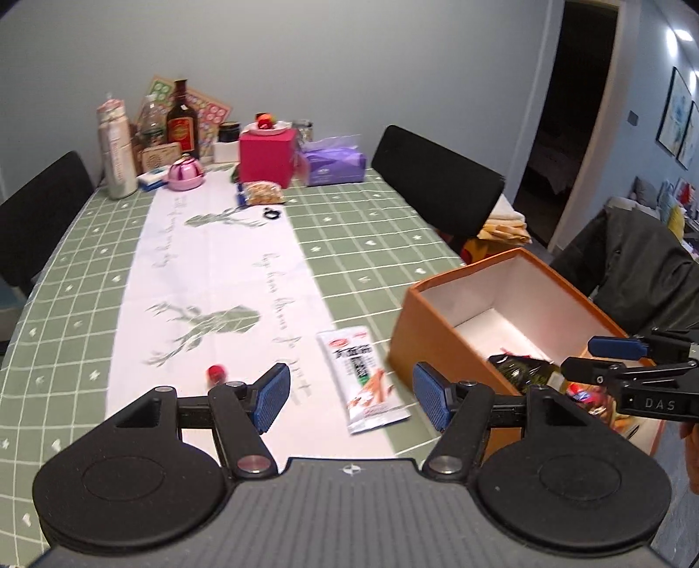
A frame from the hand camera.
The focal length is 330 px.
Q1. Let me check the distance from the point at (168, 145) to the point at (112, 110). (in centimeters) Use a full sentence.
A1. Between the point at (168, 145) and the point at (112, 110), the distance is 23.8 cm.

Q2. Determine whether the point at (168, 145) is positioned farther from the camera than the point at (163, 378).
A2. yes

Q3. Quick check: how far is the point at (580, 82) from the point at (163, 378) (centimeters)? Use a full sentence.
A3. A string stretched from the point at (580, 82) to the point at (163, 378) would measure 278.9 cm.

